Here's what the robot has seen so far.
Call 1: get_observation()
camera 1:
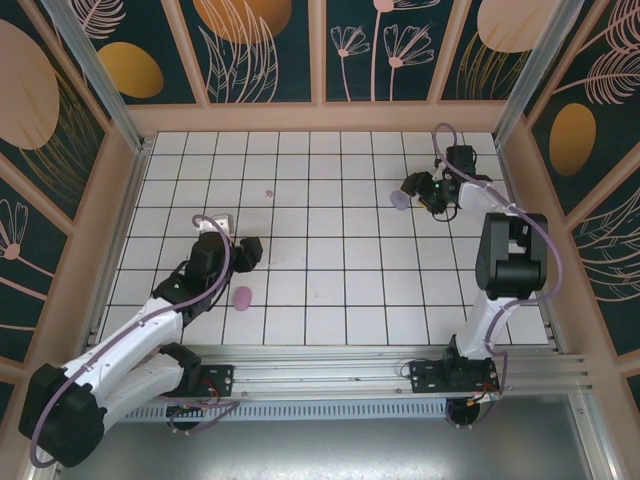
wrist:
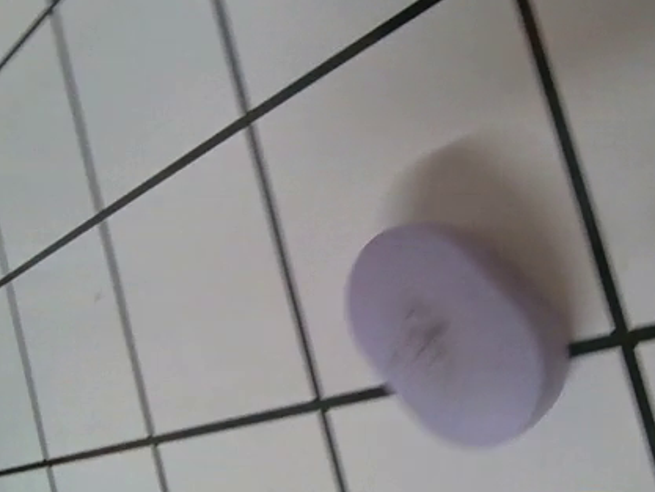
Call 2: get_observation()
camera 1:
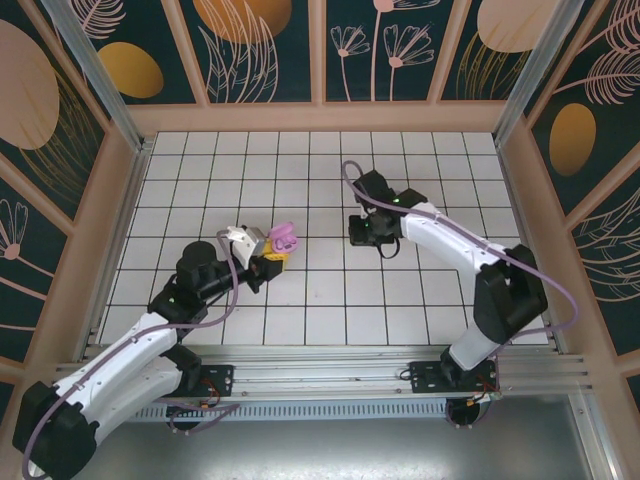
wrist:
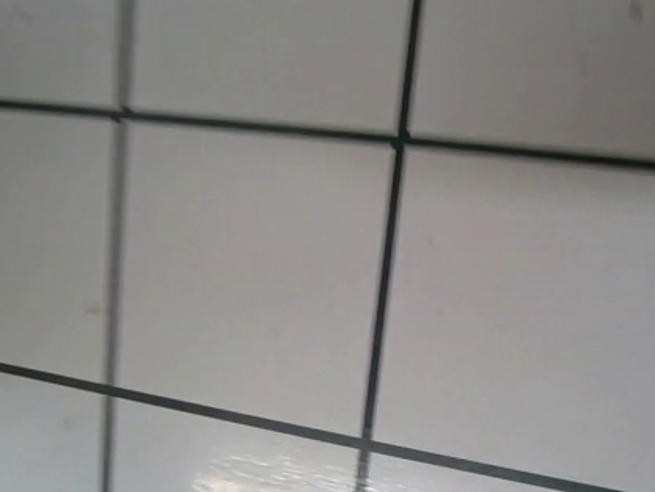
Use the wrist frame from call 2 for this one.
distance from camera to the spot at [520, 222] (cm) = 18.4
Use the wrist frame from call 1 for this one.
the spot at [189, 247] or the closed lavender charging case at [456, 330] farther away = spot at [189, 247]
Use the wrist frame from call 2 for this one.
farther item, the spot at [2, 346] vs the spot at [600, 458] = spot at [2, 346]
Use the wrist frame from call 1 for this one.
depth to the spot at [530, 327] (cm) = 13.1
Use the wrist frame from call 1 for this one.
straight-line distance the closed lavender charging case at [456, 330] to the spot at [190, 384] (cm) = 13.9
